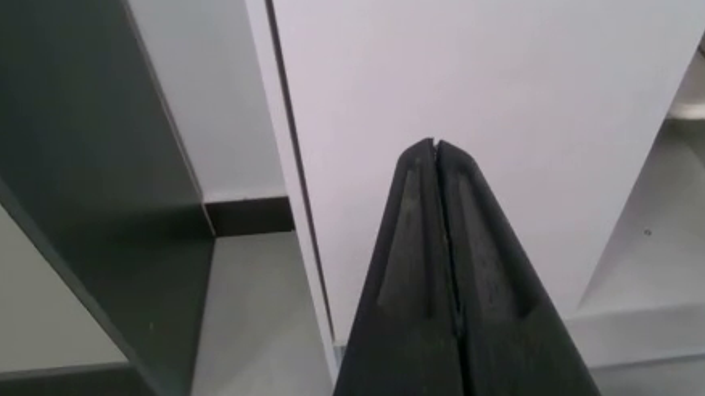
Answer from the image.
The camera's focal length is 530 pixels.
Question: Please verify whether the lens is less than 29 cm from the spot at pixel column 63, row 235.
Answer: No

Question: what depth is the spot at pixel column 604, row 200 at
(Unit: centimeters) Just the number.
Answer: 39.3

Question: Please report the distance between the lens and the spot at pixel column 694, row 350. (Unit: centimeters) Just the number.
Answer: 61.5

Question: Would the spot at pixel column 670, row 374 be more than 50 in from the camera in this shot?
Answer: No

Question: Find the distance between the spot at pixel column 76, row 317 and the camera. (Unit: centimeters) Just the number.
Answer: 46.0

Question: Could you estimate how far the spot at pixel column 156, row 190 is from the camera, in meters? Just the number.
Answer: 0.597

